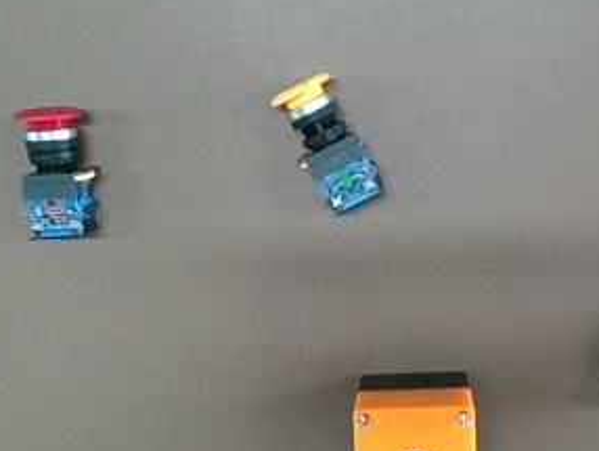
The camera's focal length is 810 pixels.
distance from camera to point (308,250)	20.6 inches
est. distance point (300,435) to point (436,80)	9.8 inches
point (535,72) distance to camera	19.1 inches
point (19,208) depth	21.4 inches
